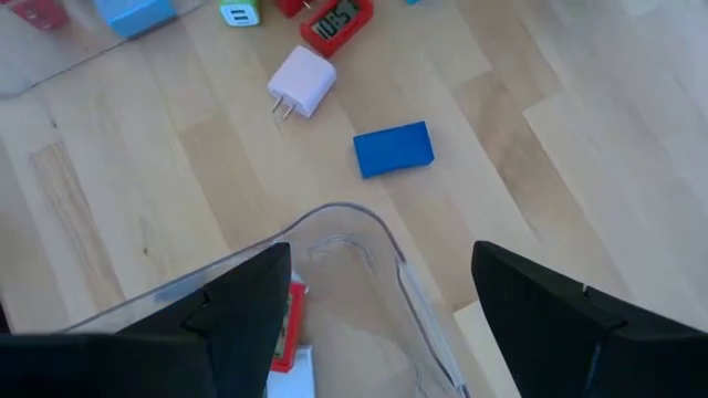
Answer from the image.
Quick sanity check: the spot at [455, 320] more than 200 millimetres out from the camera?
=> yes
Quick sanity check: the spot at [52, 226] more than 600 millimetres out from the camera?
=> no
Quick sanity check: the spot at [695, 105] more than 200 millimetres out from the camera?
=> yes
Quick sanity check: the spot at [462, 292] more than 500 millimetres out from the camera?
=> no
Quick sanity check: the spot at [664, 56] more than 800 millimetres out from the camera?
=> no
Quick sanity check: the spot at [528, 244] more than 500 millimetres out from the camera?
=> no
